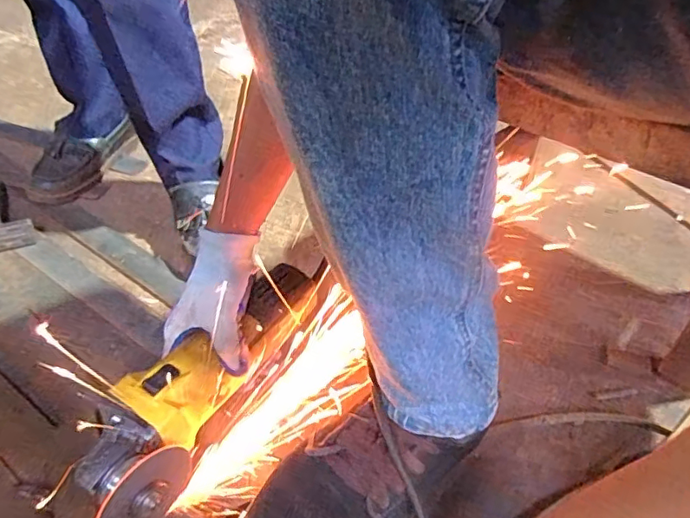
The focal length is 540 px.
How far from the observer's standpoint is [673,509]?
0.720ft

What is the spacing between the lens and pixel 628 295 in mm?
740

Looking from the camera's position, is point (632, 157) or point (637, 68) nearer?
point (637, 68)

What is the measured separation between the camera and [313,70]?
0.772 ft

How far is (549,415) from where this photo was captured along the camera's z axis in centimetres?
57.5

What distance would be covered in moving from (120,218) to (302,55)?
2.314ft

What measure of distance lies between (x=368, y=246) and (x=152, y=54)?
0.500 m

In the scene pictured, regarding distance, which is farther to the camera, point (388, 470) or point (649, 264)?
point (649, 264)

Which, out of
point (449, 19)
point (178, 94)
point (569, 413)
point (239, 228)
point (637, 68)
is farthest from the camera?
point (178, 94)

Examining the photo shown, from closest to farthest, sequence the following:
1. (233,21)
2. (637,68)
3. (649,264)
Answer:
1. (637,68)
2. (649,264)
3. (233,21)

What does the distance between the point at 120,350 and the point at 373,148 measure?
48.5cm

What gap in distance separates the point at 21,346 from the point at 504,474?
555mm

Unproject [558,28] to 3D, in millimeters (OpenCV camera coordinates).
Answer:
(107, -115, 270)

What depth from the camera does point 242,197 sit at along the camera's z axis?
0.486m

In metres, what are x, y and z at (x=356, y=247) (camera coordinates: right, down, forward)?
(0.006, -0.006, 0.281)

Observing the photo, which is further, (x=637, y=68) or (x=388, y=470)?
(x=388, y=470)

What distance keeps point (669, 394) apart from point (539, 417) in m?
0.166

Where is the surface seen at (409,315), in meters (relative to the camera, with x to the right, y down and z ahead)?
(0.039, 0.034, 0.322)

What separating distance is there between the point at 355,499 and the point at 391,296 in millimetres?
173

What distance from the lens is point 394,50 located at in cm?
23.1

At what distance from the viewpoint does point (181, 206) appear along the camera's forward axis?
74.8cm

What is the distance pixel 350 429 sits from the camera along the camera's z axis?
408mm

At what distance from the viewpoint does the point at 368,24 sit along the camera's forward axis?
22.2cm
